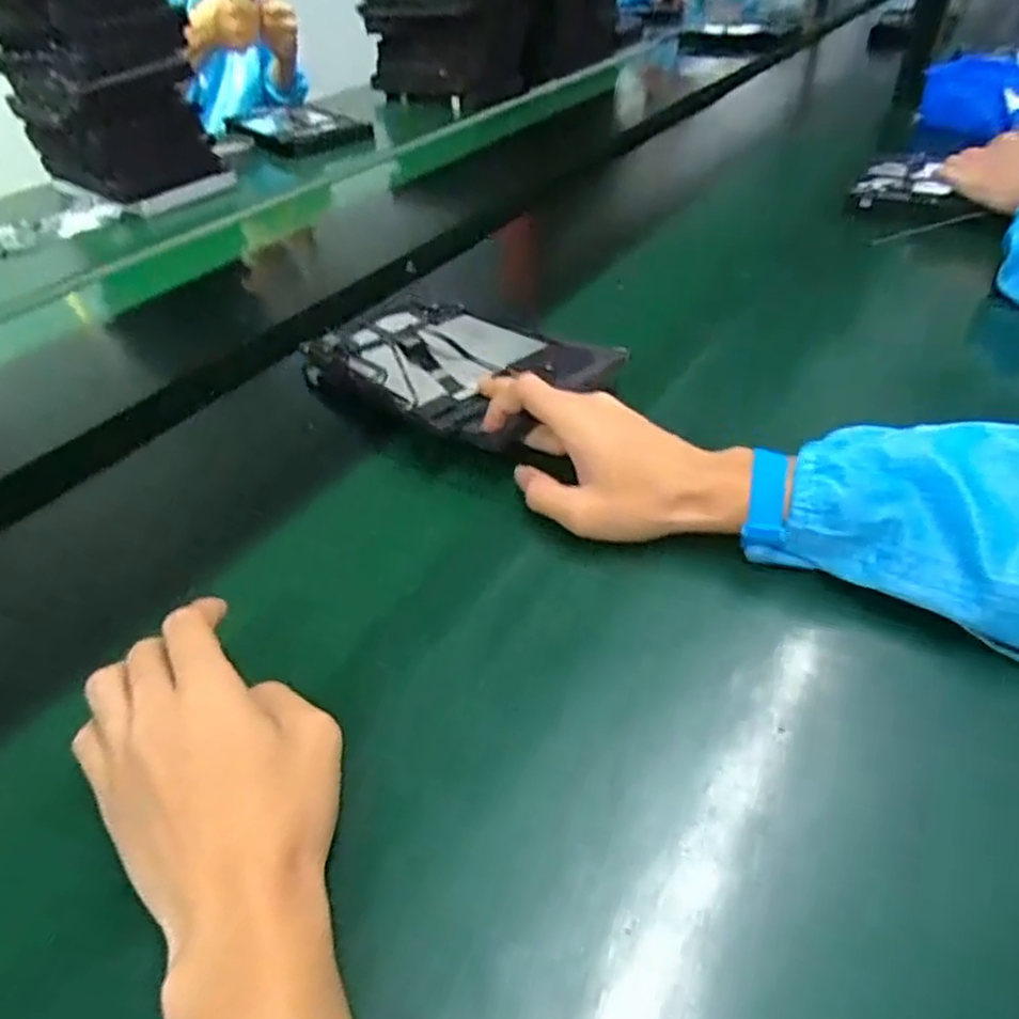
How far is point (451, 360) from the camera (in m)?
0.60
